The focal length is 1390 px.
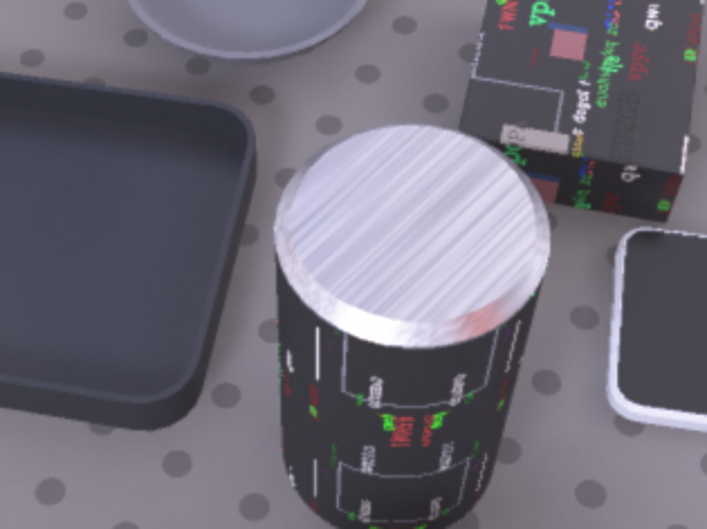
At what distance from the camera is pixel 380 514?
0.396 meters

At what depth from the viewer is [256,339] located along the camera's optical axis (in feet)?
1.495

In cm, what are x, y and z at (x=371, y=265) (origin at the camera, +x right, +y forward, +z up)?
(0.4, 32.6, 0.0)

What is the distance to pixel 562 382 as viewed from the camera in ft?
1.476

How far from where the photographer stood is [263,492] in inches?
16.72

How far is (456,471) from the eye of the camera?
38.2 cm

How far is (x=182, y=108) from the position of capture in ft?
1.613

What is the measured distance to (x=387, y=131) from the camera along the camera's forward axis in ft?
1.144

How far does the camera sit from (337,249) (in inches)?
12.91

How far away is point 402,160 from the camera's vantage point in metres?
0.344
